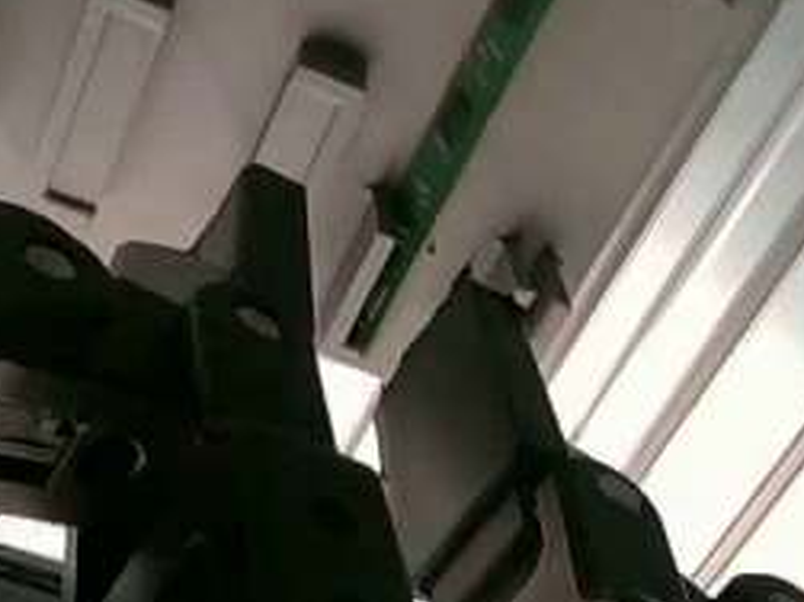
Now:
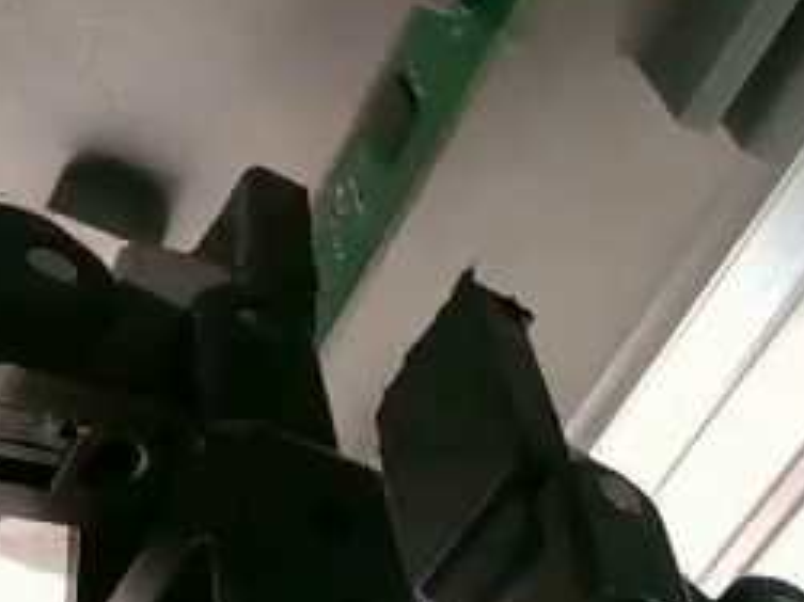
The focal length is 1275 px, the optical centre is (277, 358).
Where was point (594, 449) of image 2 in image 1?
[640, 235]
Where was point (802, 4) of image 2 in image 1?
out of view
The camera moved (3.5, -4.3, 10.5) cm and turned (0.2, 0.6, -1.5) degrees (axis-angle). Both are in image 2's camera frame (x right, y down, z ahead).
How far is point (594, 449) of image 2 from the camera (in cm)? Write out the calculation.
Same point in image 1: (640, 235)
Lens distortion: small
With the camera's turn undone = (640, 235) rotated by (-0.2, -0.6, 1.5) degrees = (629, 249)
Parallax in y = 249 - 449 = -200 px
Pixels from centre = 249 - 358 = -109 px
Depth = (focal length · move down - pixels from centre · move ahead) / parallax = (1275 · (-4.3) - (-109) · 10.5) / (-200) = (-5482.5 - (-1144.5)) / (-200) = -4338 / (-200) = 21.7 cm
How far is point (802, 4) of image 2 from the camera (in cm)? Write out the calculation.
Same point in image 1: out of view, so can't triangulate
Depth ≈ 15.2 cm
